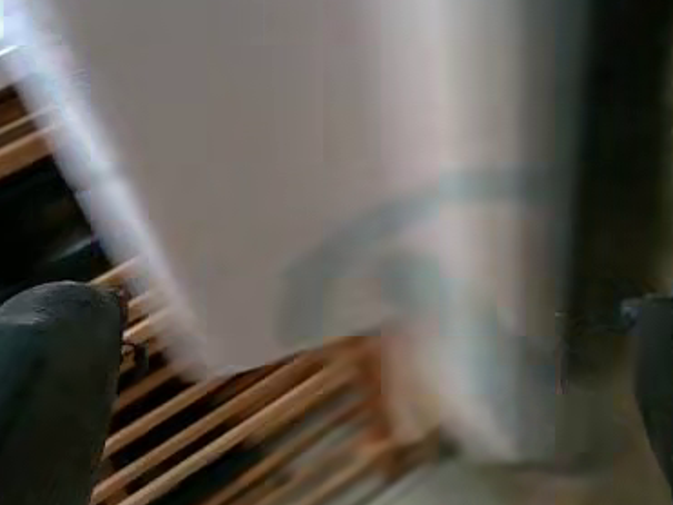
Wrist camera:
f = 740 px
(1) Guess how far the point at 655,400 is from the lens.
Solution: The depth is 95 mm.
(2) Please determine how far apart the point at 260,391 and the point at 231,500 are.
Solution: roughly 203 mm
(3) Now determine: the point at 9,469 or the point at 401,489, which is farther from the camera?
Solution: The point at 401,489 lies farther out.
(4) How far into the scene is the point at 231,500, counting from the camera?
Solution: Close to 928 mm.
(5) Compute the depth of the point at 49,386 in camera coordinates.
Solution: Estimated at 72 mm.
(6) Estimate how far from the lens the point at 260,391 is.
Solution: Somewhere near 813 mm.
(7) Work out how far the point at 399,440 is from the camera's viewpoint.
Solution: I'd say 933 mm.
